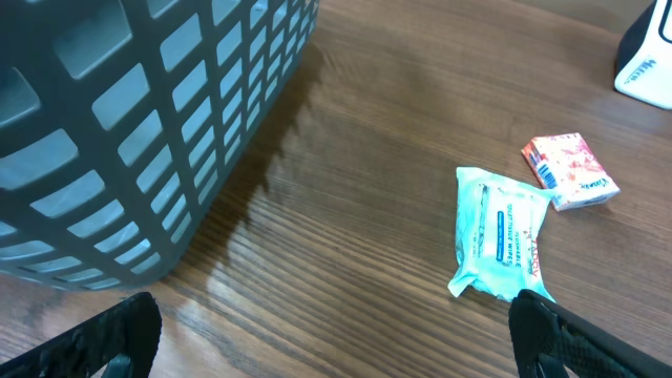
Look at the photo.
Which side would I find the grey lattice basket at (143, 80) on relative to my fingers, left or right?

left

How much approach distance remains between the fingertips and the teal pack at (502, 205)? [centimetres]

17.4

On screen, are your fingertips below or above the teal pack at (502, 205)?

below

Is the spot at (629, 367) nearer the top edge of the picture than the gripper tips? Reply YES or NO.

NO

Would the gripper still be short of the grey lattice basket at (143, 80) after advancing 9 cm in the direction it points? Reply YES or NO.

NO

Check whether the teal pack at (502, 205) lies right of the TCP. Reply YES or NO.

YES

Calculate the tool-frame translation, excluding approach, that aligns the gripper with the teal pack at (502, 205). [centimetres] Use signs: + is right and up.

[13.6, -6.2]

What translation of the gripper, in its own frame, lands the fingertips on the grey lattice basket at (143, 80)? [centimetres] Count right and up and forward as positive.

[-7.1, 5.3, 6.0]

